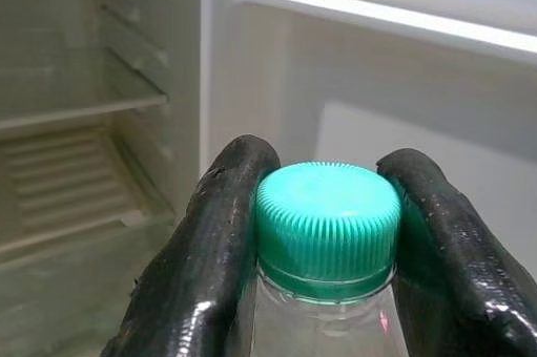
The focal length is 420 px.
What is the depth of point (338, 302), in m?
0.08
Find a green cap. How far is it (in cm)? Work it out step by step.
Pixel: (327, 216)
Opposite edges: (257, 232), (397, 232)
Size in the image = 397 - 257 = 140 px
True size ≈ 2.6 cm
Distance from the camera = focal length × true size / size in the image = 420 × 2.6 / 140 = 7.8 cm
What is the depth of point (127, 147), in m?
0.69
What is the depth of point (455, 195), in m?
0.08
